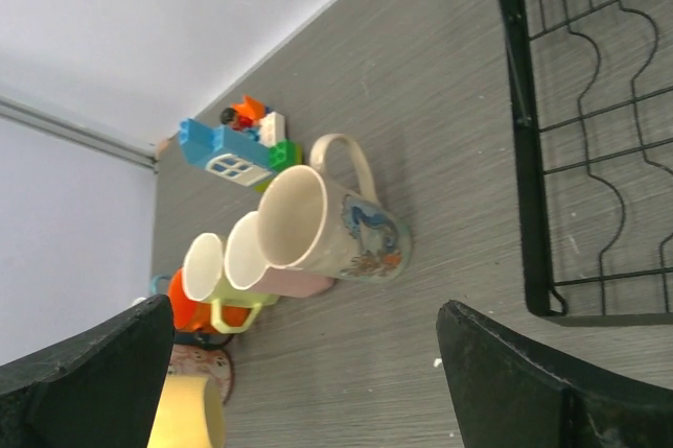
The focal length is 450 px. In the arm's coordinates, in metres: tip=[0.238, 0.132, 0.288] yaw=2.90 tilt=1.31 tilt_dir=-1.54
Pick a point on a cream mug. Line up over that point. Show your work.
Cream mug: pixel (350, 235)
Going straight down, the gripper lands at: (570, 363)
Error right in the image ≈ -0.125 m
Error up in the image ≈ 0.109 m
Image right, in the arm's axes = (cos(yaw), sin(yaw)) = (cos(2.90), sin(2.90)) = (-0.971, 0.239)
Image up, in the arm's axes = (-sin(yaw), cos(yaw)) = (-0.239, -0.971)
Move = error right * image right + error up * image up = -0.125 * (-0.971, 0.239) + 0.109 * (-0.239, -0.971) = (0.095, -0.136) m
New position = tip + move = (0.238, 0.132) + (0.095, -0.136) = (0.333, -0.004) m
Distance to move = sqrt(0.095^2 + (-0.136)^2) = 0.166 m
Lined up to begin with (within 0.02 m)? 0.166 >= 0.02, so no
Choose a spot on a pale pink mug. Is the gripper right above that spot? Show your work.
Pale pink mug: pixel (299, 282)
Going straight down, the gripper lands at: (570, 363)
Error right in the image ≈ -0.235 m
Error up in the image ≈ 0.098 m
Image right, in the arm's axes = (cos(yaw), sin(yaw)) = (cos(2.90), sin(2.90)) = (-0.971, 0.239)
Image up, in the arm's axes = (-sin(yaw), cos(yaw)) = (-0.239, -0.971)
Move = error right * image right + error up * image up = -0.235 * (-0.971, 0.239) + 0.098 * (-0.239, -0.971) = (0.205, -0.151) m
New position = tip + move = (0.238, 0.132) + (0.205, -0.151) = (0.443, -0.019) m
Distance to move = sqrt(0.205^2 + (-0.151)^2) = 0.255 m
Lined up (within 0.02 m)? 0.255 >= 0.02, so no
